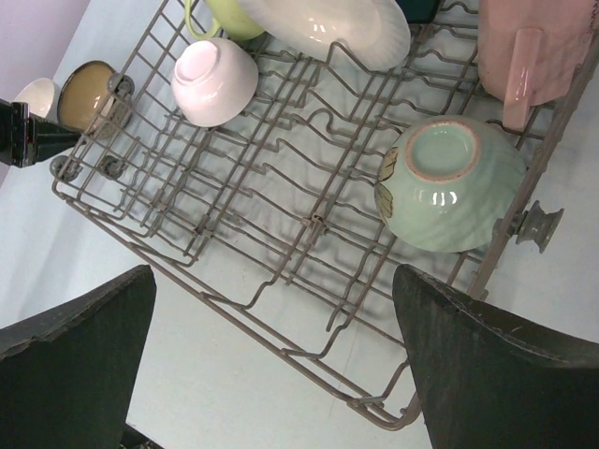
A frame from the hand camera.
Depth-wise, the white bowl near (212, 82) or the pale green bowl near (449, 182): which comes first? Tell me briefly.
Closer: the pale green bowl
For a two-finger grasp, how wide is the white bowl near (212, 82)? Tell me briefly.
Around 101 mm, I'd say.
